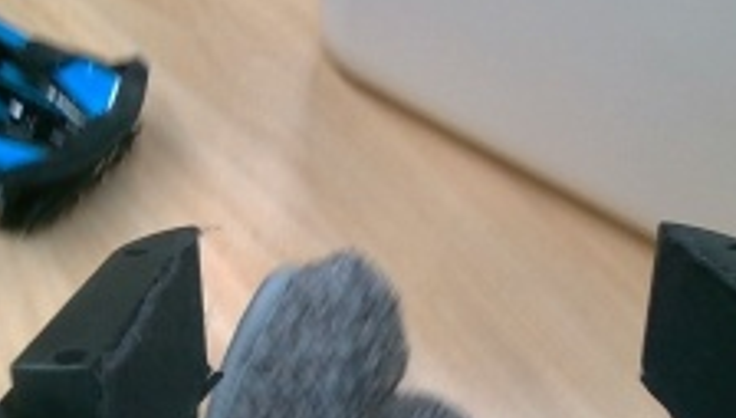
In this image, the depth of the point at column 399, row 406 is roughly 16 cm.
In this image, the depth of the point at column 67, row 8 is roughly 31 cm.
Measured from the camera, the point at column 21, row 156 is 22 cm away.
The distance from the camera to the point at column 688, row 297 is 9 cm.
